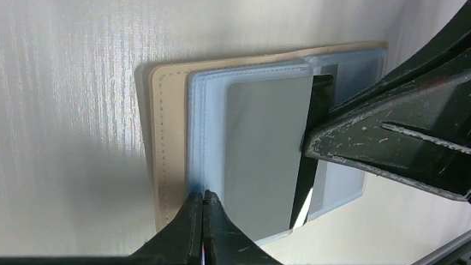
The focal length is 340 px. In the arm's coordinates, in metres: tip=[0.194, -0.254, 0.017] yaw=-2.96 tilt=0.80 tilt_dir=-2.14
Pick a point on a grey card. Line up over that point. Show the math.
Grey card: at (265, 148)
Where the gripper would land: (195, 195)
Offset right in the picture ≈ 0.032 m
Offset up in the picture ≈ 0.020 m
Picture right, in the arm's axes = (cos(yaw), sin(yaw)) = (cos(-2.96), sin(-2.96)) = (-0.984, -0.181)
Picture up, in the arm's axes = (-sin(yaw), cos(yaw)) = (0.181, -0.984)
Move = offset right × picture right + offset up × picture up = 0.032 × (-0.984, -0.181) + 0.020 × (0.181, -0.984) = (-0.028, -0.025) m
Target = tip + move = (0.194, -0.254) + (-0.028, -0.025) = (0.166, -0.279) m
Length of the move = √((-0.028)² + (-0.025)²) = 0.038 m
Lined up already (within 0.02 m)? 0.038 ≥ 0.02, so no
